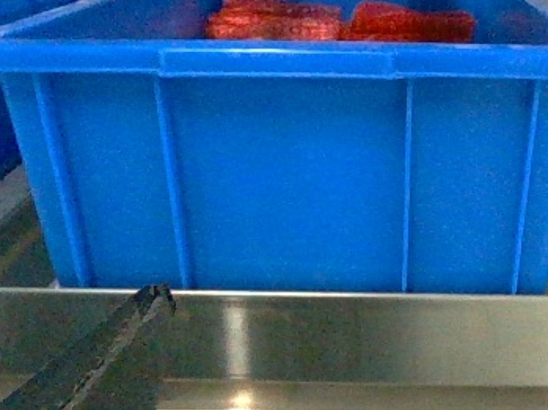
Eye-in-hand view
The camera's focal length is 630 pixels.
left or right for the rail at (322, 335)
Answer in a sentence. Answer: For the rail at (322, 335), it's left.
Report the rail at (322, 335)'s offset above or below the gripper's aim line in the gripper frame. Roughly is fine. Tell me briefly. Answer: 21 cm down relative to the gripper axis.
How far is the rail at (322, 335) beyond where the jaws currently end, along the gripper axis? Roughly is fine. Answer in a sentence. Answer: I'd say 20 cm.
